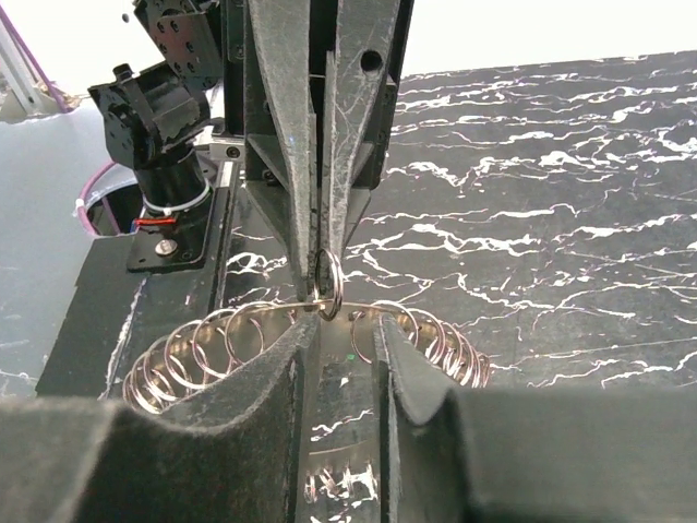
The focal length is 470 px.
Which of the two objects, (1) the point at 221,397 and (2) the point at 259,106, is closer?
(1) the point at 221,397

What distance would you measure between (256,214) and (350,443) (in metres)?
0.26

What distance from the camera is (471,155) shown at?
0.53 m

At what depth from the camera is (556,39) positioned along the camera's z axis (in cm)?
70.7

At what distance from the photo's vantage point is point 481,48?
0.70 m

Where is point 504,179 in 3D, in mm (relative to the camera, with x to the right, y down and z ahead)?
(166, -87, 496)

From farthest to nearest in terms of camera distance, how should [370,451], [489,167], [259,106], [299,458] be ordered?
[489,167]
[370,451]
[259,106]
[299,458]

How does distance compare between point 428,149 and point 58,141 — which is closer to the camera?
point 428,149

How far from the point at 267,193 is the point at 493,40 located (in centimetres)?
63.6

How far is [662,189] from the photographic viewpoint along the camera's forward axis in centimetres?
46.7

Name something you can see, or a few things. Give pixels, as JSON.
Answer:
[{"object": "hoop", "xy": [178, 354]}]

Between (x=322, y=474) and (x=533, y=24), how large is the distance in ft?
2.27

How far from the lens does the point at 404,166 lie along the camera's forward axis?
528 mm

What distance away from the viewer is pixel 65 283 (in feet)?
1.41

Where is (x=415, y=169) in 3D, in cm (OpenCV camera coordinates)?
(7.4, -10.1, 52.2)

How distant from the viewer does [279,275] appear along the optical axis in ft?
1.37

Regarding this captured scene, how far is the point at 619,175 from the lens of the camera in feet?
1.60

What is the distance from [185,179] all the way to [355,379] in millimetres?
261
